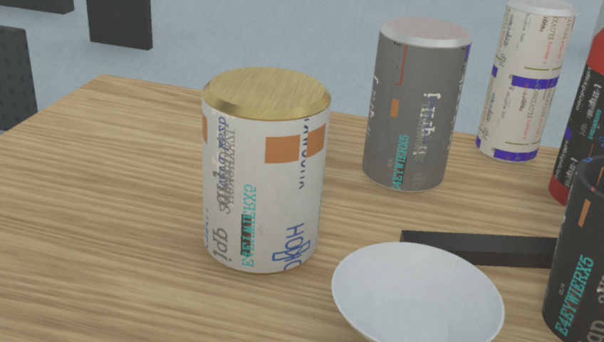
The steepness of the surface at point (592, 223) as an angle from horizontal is 87 deg.
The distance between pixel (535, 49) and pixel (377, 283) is 24 cm.
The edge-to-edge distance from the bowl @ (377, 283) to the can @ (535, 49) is 19 cm.
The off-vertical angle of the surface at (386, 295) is 54 deg.
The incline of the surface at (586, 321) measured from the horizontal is 86 deg.
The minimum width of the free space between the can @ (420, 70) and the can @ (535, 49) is 5 cm.
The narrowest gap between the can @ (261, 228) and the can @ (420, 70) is 8 cm.
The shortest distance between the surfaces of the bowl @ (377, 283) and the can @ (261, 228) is 3 cm.
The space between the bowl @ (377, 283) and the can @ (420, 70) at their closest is 10 cm.
